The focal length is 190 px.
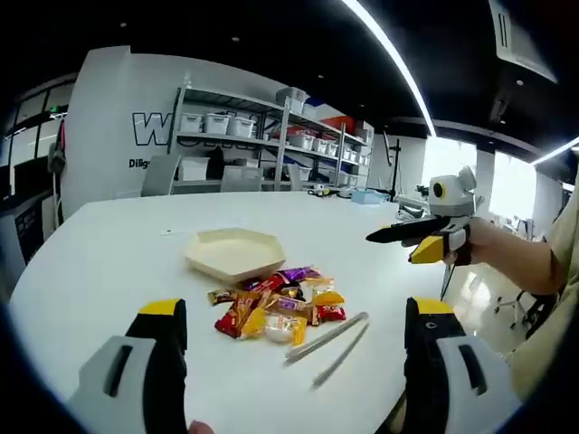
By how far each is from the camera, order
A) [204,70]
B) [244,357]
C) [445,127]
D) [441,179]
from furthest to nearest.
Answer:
1. [445,127]
2. [204,70]
3. [441,179]
4. [244,357]

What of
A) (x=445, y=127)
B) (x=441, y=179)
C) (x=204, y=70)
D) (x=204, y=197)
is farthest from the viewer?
(x=445, y=127)

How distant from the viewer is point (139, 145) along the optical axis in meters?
1.747

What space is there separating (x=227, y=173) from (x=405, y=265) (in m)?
1.961

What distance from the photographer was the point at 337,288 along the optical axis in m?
0.321

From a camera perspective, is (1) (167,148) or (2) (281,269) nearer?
(2) (281,269)

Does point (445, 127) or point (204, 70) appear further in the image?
point (445, 127)

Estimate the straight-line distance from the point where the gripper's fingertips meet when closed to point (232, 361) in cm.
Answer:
12.7

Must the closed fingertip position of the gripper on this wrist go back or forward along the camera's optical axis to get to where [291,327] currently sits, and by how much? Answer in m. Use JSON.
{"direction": "forward", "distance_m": 0.080}

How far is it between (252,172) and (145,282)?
1970 millimetres

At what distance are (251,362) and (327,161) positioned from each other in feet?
13.240

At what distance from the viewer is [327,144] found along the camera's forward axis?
10.699ft

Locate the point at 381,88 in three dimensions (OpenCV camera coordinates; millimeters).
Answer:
(1636, -2399, 2683)

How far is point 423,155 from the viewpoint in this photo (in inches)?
163.32

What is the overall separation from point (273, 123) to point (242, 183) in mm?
1576

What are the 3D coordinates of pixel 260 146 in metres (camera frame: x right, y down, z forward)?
(-0.497, -1.054, 2.677)

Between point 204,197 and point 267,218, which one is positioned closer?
point 267,218

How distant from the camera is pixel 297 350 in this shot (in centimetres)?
18.0

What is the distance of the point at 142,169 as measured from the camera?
6.123 feet

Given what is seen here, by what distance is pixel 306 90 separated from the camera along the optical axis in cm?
322.0

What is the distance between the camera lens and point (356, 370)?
0.154m

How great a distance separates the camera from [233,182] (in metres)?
2.006

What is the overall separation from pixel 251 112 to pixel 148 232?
9.177 ft

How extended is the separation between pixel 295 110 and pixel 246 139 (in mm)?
1002

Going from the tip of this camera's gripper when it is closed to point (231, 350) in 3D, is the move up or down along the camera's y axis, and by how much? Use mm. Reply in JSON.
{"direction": "down", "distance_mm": 101}

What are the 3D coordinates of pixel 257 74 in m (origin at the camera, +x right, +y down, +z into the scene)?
(-0.606, -2.387, 2.510)

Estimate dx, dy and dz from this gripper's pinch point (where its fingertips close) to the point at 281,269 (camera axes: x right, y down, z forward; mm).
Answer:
(-21, 54, 243)
